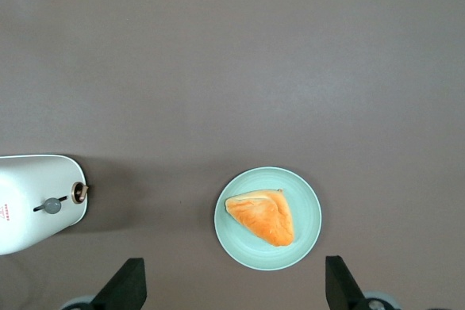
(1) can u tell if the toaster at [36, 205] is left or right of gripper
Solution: left
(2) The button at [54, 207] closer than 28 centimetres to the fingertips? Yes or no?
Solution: no
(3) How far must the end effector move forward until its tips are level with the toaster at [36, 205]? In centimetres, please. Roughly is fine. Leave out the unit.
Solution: 28
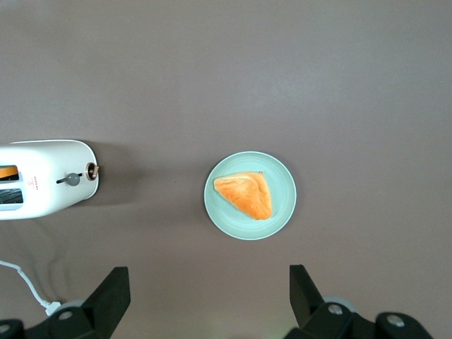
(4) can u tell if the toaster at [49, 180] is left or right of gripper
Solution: left
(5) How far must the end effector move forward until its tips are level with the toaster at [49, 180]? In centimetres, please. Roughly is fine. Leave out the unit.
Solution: 31
